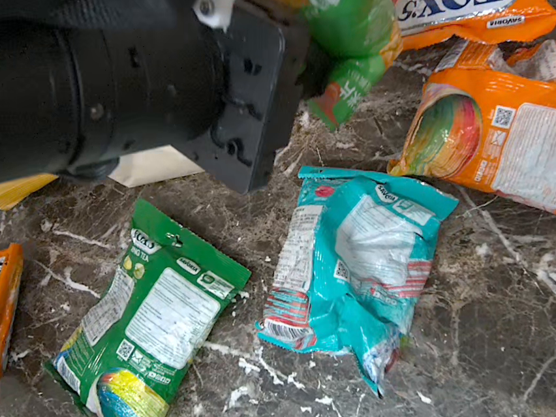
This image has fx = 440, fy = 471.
### A vertical line sweeps across the photo from left to right. Which does it reach last, the orange packet located at (523, 131) or the slippery teal packet located at (362, 234)?
the orange packet

### Pushing the orange packet located at (523, 131) in a straight line until it touches the slippery teal packet located at (362, 234): which way does the orange packet located at (523, 131) travel in the camera's view, right or left?
left

